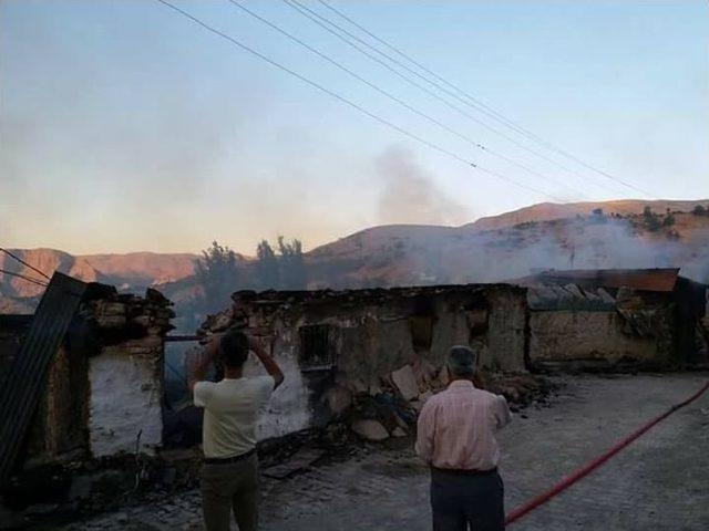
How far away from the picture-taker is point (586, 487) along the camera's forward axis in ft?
26.1

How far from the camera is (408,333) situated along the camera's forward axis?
12555 mm

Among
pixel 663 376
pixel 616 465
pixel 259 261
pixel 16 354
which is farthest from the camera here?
pixel 259 261

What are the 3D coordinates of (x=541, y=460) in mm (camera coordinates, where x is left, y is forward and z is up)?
(-3050, 9328, -3195)

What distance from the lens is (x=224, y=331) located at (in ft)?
28.8

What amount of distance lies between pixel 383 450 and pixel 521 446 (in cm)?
251

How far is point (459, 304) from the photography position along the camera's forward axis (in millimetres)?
14273

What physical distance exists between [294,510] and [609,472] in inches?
190

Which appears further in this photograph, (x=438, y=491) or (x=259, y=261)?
(x=259, y=261)

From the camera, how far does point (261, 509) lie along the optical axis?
7.19 metres

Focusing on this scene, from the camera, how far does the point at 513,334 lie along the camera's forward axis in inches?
661

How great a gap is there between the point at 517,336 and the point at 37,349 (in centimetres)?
1332

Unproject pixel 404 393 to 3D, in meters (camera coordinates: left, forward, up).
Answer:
(-1.05, 11.92, -2.67)

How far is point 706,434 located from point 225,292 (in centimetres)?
3160

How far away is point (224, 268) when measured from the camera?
136 feet

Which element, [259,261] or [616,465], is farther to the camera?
[259,261]

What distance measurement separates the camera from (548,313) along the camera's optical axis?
64.3 ft

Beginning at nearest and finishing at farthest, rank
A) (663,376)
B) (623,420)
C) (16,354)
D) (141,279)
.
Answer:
(16,354) < (623,420) < (663,376) < (141,279)

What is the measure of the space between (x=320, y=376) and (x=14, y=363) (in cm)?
498

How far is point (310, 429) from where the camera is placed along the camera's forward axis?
10.1m

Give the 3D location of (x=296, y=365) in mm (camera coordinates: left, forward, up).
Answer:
(1012, 9938, -1745)

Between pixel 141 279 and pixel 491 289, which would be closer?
pixel 491 289

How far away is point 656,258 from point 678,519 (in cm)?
3184
